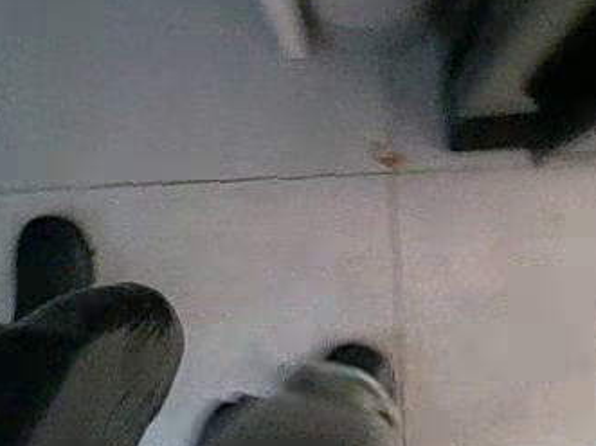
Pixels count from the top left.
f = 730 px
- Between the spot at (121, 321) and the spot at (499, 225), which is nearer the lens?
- the spot at (121, 321)
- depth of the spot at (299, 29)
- 576 mm
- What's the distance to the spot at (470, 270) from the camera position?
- 617 mm
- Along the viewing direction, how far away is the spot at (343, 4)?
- 546 mm
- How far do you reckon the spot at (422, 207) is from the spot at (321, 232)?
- 90 mm
